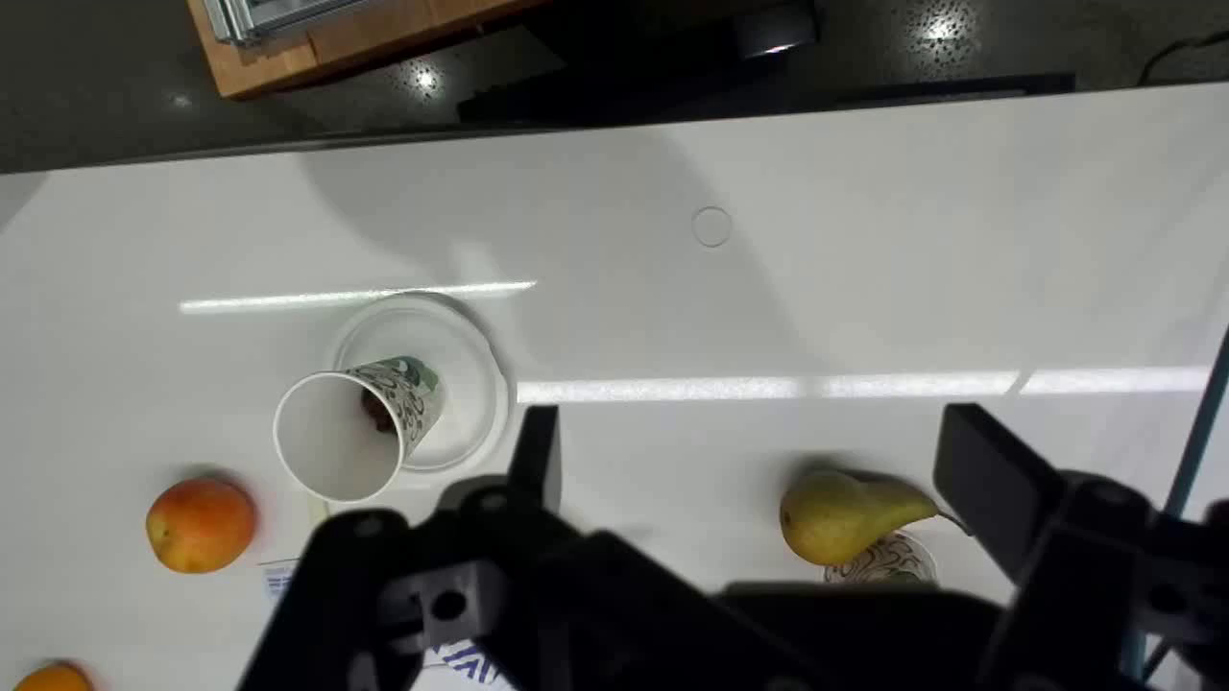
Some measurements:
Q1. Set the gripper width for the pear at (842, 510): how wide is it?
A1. About 5.5 centimetres.

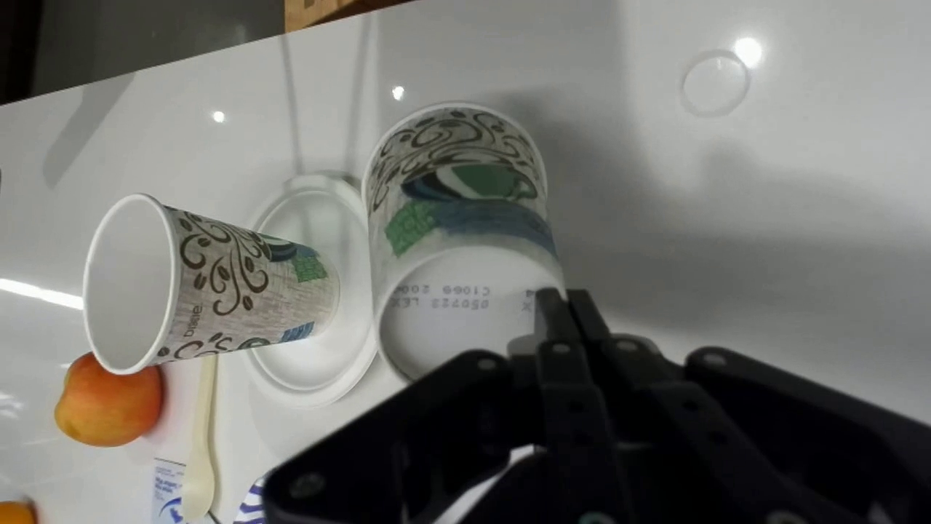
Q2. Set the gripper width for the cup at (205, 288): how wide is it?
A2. About 7.5 centimetres.

